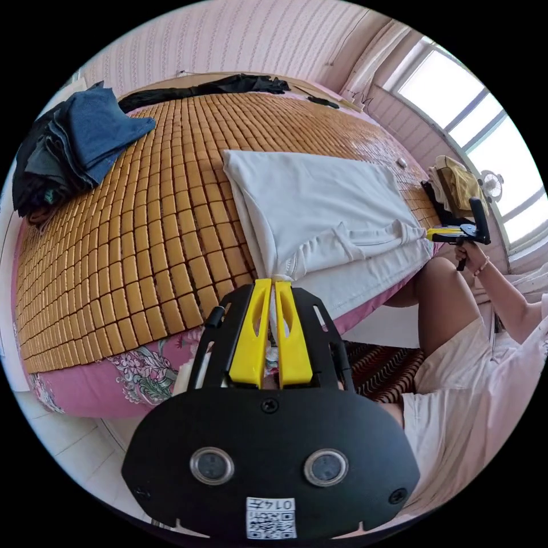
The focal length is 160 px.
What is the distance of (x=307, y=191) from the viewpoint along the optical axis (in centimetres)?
30.2

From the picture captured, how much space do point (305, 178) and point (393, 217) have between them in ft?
0.902

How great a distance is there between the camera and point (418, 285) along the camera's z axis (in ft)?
1.516

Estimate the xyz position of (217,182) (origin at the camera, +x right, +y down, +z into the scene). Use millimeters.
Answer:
(-112, -186, 265)

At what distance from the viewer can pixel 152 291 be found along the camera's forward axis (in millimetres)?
194

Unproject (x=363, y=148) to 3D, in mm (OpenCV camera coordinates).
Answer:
(378, -558, 488)

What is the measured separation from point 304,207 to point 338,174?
0.162m

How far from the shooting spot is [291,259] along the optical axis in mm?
245

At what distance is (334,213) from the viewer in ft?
0.993

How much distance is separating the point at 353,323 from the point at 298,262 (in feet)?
0.576

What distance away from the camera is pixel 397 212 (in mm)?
363

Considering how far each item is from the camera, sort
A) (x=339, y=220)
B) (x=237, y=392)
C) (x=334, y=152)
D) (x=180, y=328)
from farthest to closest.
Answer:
(x=334, y=152)
(x=339, y=220)
(x=180, y=328)
(x=237, y=392)

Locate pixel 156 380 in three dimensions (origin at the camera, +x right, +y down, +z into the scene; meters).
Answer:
(-0.175, 0.149, 0.170)

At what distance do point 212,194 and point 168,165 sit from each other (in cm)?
15.1

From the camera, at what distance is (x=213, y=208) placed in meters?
0.248

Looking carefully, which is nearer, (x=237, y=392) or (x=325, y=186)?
(x=237, y=392)

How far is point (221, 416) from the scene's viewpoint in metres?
0.041

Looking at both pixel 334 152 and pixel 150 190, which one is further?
pixel 334 152

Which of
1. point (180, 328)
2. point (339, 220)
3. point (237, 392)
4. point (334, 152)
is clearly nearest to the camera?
point (237, 392)

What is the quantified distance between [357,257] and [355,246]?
0.021m

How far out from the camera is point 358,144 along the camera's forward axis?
0.488m

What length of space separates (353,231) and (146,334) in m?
0.409

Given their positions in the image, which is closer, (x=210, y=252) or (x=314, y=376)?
(x=314, y=376)
